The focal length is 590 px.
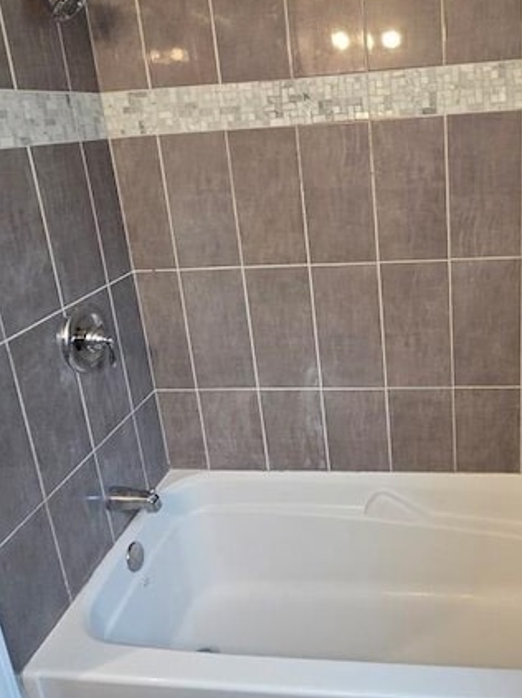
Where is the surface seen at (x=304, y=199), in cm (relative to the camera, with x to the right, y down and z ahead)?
(13, -42, 160)

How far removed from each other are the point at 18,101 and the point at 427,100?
0.96 meters

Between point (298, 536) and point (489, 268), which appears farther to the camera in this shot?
point (298, 536)

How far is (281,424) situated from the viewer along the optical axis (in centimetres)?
190

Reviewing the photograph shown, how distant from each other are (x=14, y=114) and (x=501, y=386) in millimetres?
1409

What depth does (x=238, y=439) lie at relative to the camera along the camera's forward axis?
1.97 metres

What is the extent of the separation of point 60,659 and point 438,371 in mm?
1101

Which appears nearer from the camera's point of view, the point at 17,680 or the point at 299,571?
the point at 17,680

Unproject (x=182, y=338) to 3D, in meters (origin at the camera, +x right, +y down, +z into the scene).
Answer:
(-0.22, -0.05, 1.89)

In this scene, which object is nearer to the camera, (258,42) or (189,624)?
(258,42)

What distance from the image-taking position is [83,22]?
1582 millimetres

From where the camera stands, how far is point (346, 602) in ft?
6.22

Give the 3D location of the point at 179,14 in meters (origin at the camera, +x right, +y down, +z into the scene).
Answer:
(-0.21, -0.90, 1.52)

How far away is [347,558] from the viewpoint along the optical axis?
1915 millimetres

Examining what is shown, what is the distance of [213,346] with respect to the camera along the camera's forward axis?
187 centimetres

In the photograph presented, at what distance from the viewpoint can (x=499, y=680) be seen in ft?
3.82

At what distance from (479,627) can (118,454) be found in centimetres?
111

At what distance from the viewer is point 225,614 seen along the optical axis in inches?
77.1

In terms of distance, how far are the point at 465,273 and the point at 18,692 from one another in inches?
53.6

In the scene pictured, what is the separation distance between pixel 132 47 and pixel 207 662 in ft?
4.89

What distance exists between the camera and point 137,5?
1547mm
